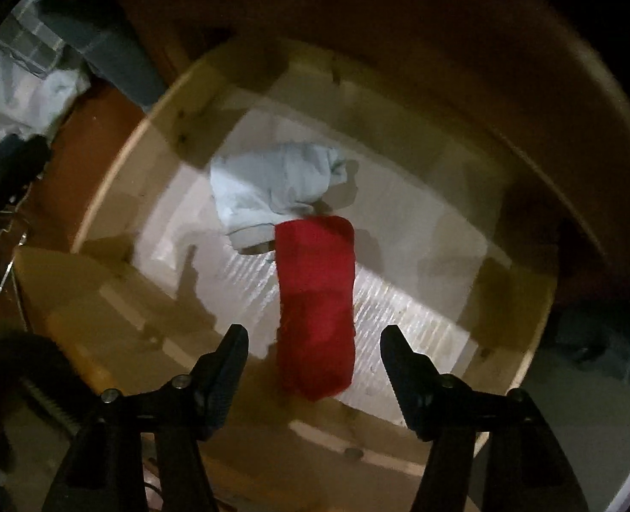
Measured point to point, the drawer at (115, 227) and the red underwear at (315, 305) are 183 millimeters apart.
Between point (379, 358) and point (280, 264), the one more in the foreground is point (280, 264).
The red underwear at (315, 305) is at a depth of 162 millimeters.
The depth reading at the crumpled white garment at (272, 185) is 178 millimeters.
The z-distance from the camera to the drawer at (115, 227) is 179 millimeters.
